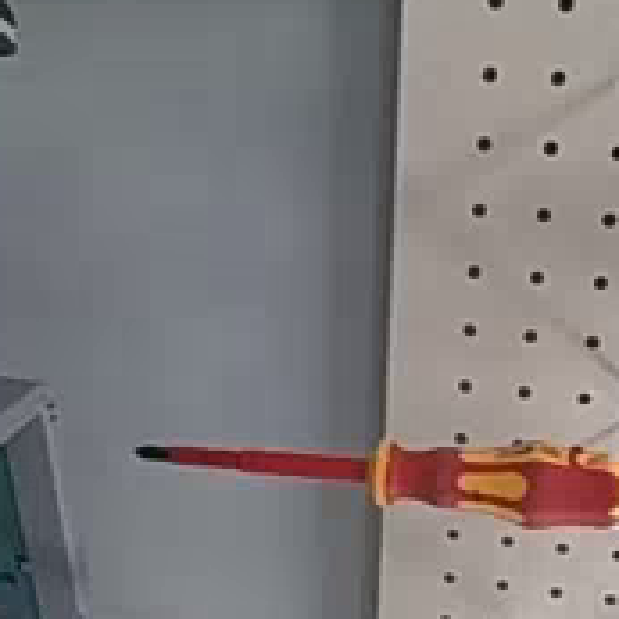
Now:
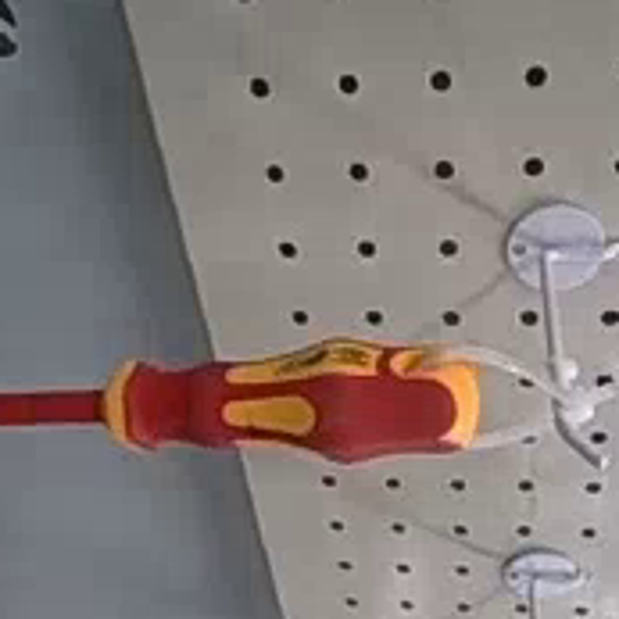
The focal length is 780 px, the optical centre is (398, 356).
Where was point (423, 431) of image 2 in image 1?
[597, 508]
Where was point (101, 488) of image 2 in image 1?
[232, 573]
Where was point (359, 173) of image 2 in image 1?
[530, 337]
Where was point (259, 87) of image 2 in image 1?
[474, 271]
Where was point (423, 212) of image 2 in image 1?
[571, 371]
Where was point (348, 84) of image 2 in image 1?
[537, 277]
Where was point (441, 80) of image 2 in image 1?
[601, 283]
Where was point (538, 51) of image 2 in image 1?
out of view
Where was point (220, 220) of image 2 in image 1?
[419, 358]
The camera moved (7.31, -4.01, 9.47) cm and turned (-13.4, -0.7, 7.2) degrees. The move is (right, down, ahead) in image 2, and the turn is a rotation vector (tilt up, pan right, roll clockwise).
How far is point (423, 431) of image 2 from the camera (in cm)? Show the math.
Match in image 1: (597, 508)
Lens distortion: small
Corrected for the turn = (597, 508) rotated by (13.4, 0.7, -7.2) degrees = (610, 298)
Disparity in x = 610 − 423 = 187 px
Pixels from centre = 610 − 398 = 212 px
Depth = (focal length × move right − pixels from centre × move ahead) / disparity = (780 × 7.31 − 212 × 9.47) / 187 = (5701.8 − 2007.64) / 187 = 3694.16 / 187 = 19.8 cm
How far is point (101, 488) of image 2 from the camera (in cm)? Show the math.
Match in image 1: (232, 573)
Lens distortion: small
Corrected for the turn = (232, 573) rotated by (13.4, 0.7, -7.2) degrees = (264, 403)
Disparity in x = 264 − 101 = 163 px
Pixels from centre = 264 − 398 = -134 px
Depth = (focal length × move right − pixels from centre × move ahead) / disparity = (780 × 7.31 − (-134) × 9.47) / 163 = (5701.8 − (-1268.98)) / 163 = 6970.78 / 163 = 42.8 cm
